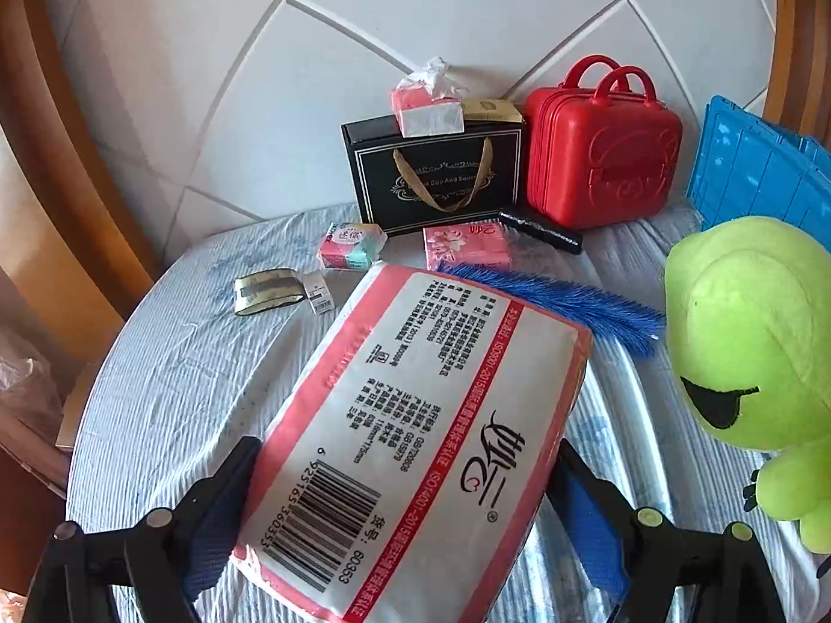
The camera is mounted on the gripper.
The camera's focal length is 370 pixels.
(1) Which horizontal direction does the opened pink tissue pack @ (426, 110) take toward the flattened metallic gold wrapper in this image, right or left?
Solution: left
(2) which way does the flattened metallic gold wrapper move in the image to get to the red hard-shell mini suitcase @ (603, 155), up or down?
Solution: up
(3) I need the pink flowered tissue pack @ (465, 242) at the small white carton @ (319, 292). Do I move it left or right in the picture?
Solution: left
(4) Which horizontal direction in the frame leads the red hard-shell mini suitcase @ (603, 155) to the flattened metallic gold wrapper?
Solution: left
